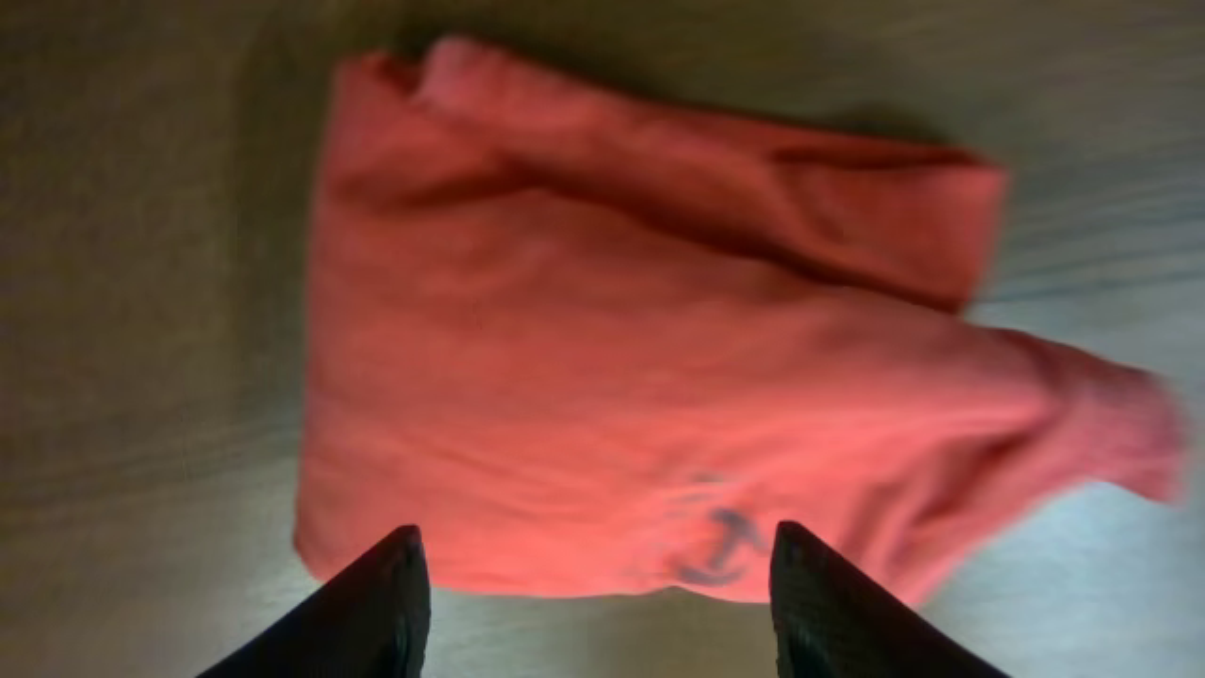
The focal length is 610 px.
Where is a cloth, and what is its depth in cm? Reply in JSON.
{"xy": [650, 358], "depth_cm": 19.8}
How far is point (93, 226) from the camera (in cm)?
21.3
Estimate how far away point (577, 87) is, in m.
0.188
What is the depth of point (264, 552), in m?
0.265
